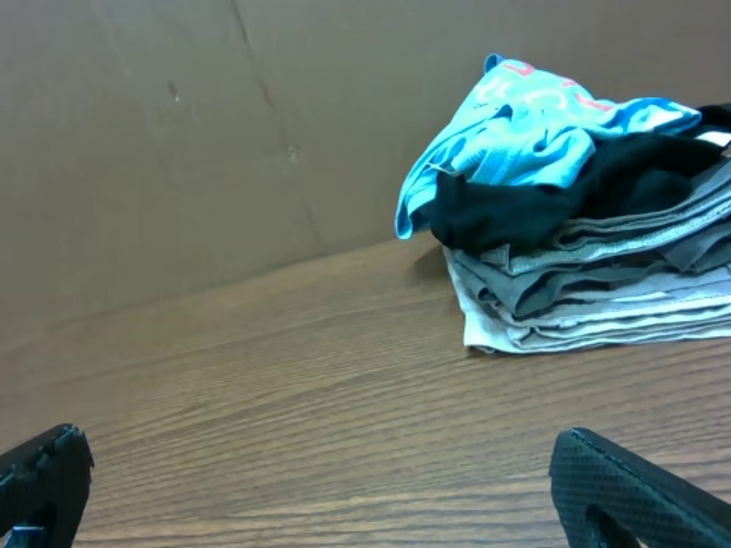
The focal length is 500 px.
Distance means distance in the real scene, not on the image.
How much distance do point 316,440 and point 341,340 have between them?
0.123 meters

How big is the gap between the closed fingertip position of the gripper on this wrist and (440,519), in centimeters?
22.0

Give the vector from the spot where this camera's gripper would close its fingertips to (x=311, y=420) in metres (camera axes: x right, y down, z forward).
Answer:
(-0.033, 0.079, 0.285)

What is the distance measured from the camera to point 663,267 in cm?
37.8

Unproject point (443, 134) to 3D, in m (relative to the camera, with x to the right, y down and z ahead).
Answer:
(0.076, -0.137, 0.492)

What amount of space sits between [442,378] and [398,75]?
13.57 inches

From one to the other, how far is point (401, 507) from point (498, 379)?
12.2 cm

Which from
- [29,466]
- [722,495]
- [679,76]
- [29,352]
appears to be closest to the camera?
[29,466]

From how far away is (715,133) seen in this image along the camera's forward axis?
0.407 metres

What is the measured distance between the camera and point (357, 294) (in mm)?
537

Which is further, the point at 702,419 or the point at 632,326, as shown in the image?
the point at 632,326

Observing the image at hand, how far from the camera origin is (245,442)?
0.376 m

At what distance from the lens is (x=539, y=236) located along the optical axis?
0.346 meters

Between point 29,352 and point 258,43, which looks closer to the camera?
point 258,43

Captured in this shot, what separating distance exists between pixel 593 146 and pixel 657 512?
334mm

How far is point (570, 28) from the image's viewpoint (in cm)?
53.8

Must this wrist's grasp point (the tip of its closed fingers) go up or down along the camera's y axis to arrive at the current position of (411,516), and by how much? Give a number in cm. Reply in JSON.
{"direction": "down", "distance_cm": 10.6}

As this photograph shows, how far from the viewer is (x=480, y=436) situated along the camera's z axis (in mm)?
327

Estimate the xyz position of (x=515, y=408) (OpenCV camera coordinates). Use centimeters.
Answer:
(9.9, 9.0, 34.1)

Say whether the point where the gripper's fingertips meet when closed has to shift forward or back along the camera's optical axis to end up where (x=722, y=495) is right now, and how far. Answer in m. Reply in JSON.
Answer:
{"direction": "forward", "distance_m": 0.165}

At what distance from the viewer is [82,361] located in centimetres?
57.2

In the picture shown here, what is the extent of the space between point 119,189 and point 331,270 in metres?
0.287

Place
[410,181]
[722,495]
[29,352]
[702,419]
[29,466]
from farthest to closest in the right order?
1. [29,352]
2. [410,181]
3. [702,419]
4. [722,495]
5. [29,466]

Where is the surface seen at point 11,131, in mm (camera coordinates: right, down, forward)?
(-428, -173, 556)

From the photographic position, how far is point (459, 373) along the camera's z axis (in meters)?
0.386

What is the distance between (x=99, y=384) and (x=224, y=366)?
157 mm

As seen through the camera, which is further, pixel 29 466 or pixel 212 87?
pixel 212 87
